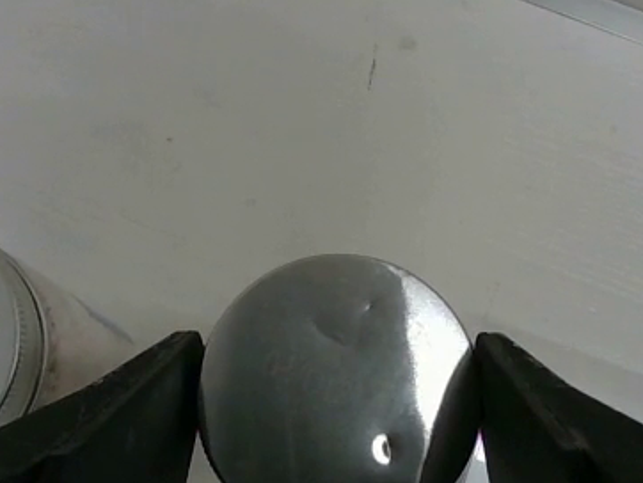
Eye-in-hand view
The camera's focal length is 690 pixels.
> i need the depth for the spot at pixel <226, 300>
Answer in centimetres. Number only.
29.3
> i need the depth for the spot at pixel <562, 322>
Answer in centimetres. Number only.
29.4
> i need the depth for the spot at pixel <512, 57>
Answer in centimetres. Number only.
33.2
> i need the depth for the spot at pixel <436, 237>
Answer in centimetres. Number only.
30.4
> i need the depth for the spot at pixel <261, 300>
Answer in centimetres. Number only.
13.5
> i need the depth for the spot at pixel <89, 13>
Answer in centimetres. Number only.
33.3
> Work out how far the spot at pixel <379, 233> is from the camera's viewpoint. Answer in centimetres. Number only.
30.3
